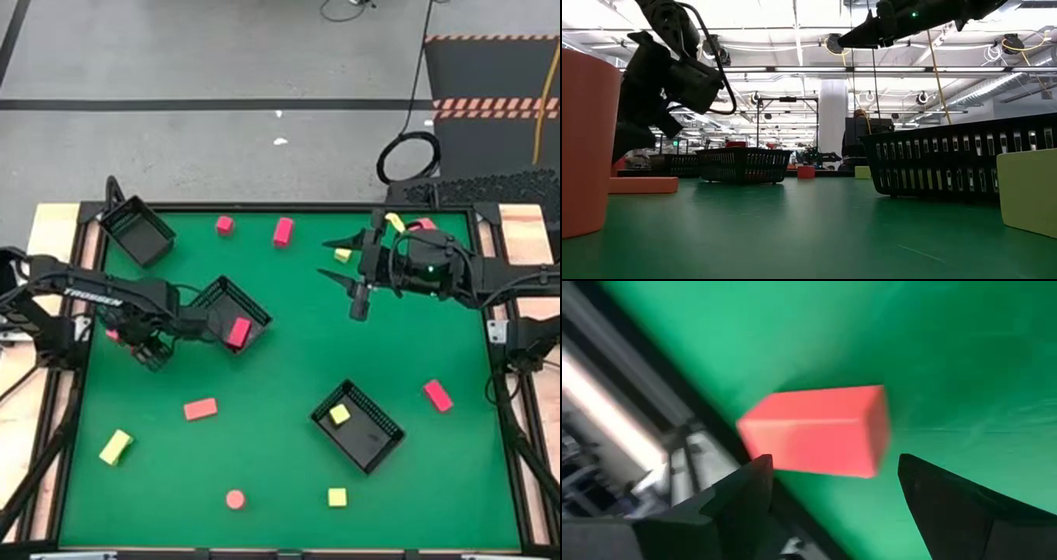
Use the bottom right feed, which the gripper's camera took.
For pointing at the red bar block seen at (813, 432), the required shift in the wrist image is up.
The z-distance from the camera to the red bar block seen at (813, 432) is 10 centimetres.
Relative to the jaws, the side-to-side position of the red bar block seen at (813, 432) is 1 centimetre left.
